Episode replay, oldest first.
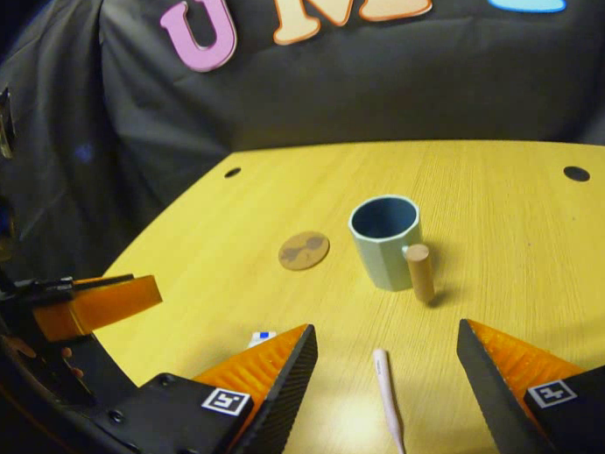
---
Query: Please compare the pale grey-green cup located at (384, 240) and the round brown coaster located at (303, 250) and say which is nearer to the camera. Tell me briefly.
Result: The pale grey-green cup, it seems.
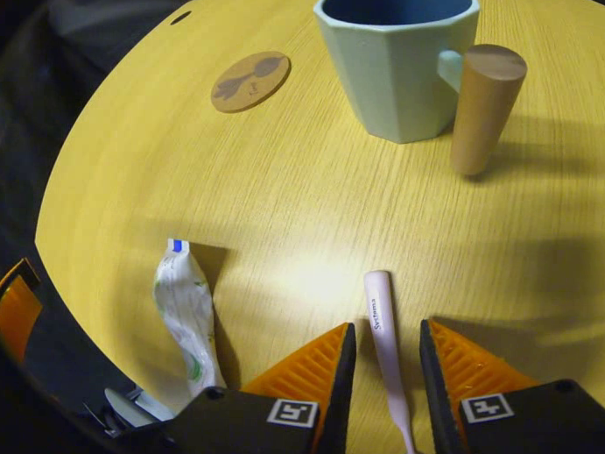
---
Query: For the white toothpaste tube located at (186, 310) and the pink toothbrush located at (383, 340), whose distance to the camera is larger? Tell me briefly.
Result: The white toothpaste tube is further.
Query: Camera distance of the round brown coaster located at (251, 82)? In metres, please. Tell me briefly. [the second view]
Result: I'd estimate 0.226 m.
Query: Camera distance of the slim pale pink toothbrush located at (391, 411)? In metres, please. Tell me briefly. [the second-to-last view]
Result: I'd say 0.194 m.
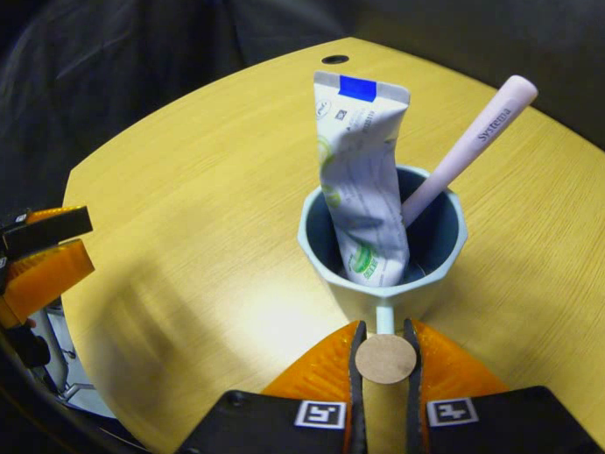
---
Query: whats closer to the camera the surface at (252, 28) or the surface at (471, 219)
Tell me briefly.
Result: The surface at (471, 219), it seems.
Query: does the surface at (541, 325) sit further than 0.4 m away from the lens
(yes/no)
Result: No.
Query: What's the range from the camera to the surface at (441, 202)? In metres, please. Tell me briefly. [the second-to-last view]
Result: Around 0.146 m.
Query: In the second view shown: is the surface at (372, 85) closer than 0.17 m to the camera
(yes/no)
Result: Yes.
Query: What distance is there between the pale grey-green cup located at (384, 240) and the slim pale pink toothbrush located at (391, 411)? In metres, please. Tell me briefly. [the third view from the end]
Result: 0.186 m
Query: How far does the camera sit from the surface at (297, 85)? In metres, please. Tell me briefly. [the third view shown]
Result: Depth: 0.429 m.
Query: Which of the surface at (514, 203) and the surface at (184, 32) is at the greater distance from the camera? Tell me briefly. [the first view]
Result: Probably the surface at (184, 32).
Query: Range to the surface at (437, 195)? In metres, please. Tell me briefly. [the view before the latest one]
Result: Roughly 0.148 m.
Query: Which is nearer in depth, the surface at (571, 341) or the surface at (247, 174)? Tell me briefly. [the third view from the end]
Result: Closer: the surface at (571, 341)
